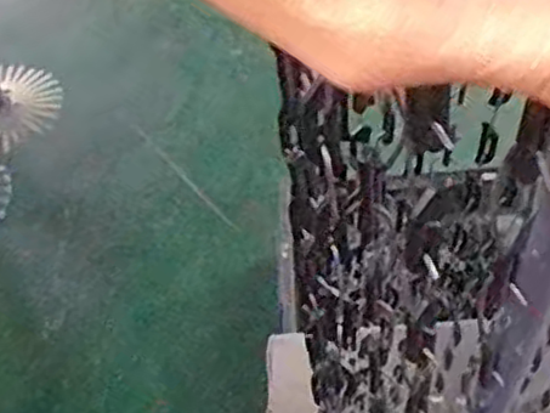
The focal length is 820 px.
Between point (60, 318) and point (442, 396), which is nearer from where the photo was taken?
point (442, 396)

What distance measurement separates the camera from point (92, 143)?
204.8 cm

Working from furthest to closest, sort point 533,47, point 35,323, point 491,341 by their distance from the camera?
1. point 35,323
2. point 491,341
3. point 533,47

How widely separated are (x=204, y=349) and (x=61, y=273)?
35.4 centimetres

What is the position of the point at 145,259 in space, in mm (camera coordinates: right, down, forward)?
(-282, 115, 1797)

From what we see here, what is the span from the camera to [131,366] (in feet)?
5.709

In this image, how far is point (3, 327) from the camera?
5.732 ft

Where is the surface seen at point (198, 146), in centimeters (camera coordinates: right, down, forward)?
(-18.1, -14.3, 196.0)

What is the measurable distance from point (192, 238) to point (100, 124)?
467 mm

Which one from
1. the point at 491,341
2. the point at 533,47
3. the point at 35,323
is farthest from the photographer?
the point at 35,323

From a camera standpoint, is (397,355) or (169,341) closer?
(397,355)

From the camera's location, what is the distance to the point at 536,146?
699 mm

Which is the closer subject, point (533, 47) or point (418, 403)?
point (533, 47)

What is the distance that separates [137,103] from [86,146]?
6.72 inches

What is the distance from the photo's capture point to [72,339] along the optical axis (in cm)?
175.4

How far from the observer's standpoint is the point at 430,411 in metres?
0.748

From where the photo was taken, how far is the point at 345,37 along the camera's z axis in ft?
0.343

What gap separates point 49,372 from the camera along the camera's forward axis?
1.730 metres

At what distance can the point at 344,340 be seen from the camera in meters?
0.743

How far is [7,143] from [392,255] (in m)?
0.977

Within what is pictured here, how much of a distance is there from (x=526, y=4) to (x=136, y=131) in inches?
78.28

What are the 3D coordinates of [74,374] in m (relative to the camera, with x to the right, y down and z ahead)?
(-0.418, 0.351, 1.734)
